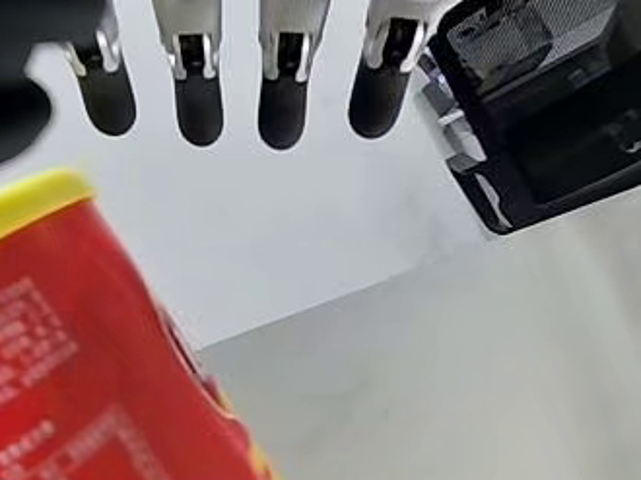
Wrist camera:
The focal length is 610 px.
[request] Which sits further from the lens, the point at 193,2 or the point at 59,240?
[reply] The point at 193,2.
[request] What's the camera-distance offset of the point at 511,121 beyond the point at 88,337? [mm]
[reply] 1187 millimeters.
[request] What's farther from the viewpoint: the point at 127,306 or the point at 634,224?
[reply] The point at 634,224.
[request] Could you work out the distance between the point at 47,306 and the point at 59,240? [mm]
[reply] 13 millimeters.
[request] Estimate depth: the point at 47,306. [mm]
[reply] 110 millimeters.
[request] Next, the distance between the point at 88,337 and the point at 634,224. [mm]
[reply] 452 millimeters.
